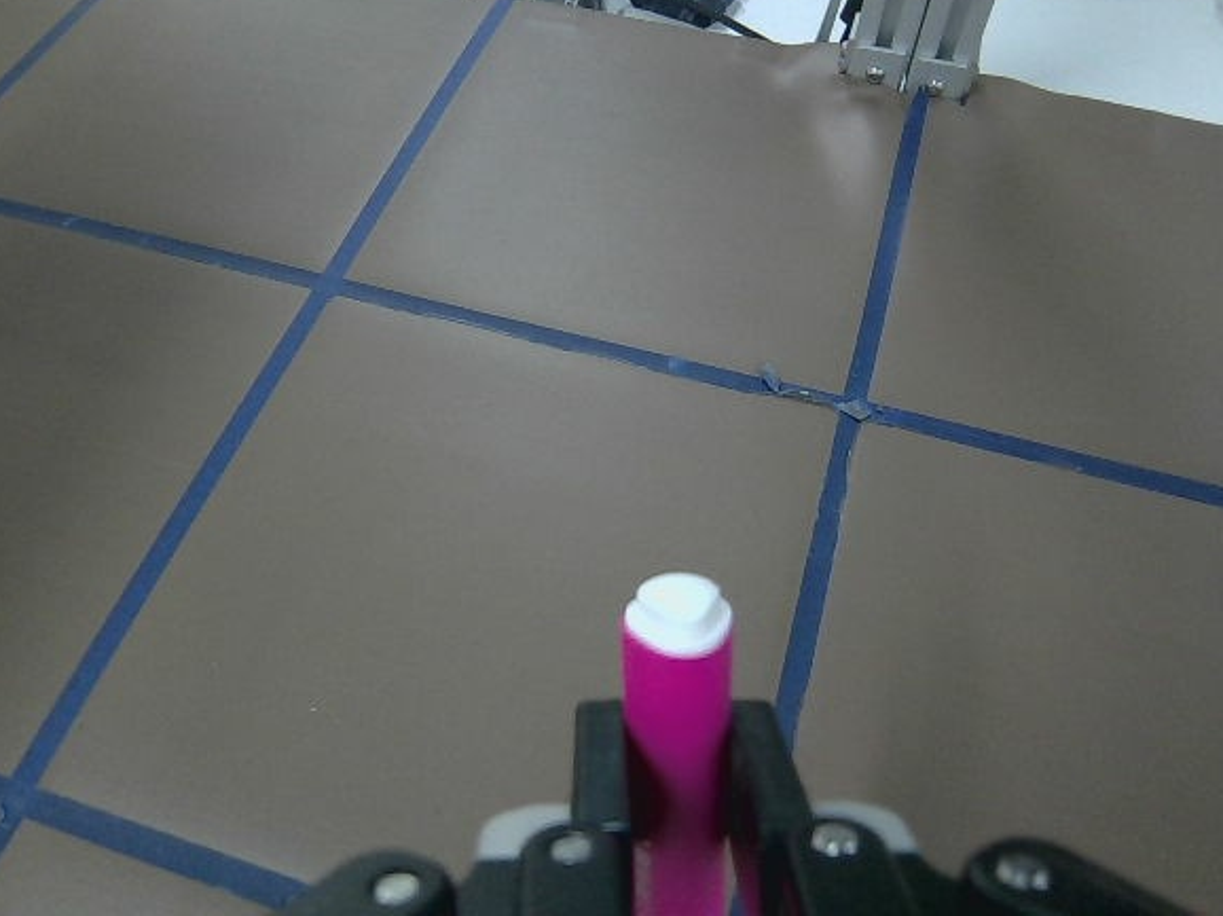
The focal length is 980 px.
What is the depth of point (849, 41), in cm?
52.0
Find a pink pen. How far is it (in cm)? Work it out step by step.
Location: (678, 618)
Endpoints: (631, 744), (726, 744)
Apparent span = 726 - 631 = 95 px
Real span ≈ 1.4 cm
Depth = focal length × real span / apparent span = 980 × 1.4 / 95 = 14.4 cm
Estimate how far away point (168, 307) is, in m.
0.454
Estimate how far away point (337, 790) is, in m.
0.333
